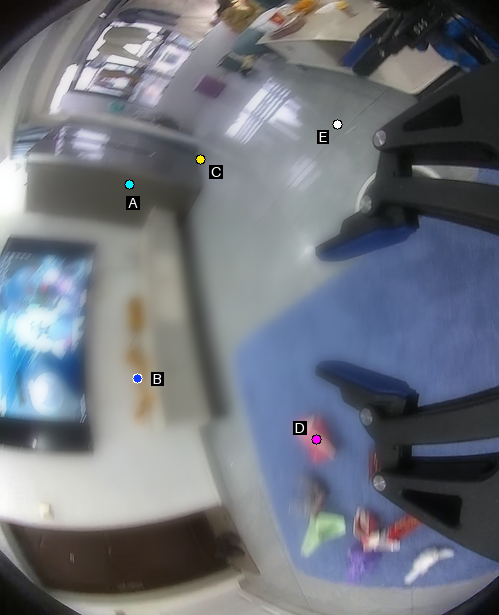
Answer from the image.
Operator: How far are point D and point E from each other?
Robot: 1.27 meters
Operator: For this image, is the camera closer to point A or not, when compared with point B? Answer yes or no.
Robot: no
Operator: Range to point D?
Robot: 0.29 meters
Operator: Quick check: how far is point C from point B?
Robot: 2.28 meters
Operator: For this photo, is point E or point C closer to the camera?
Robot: point E
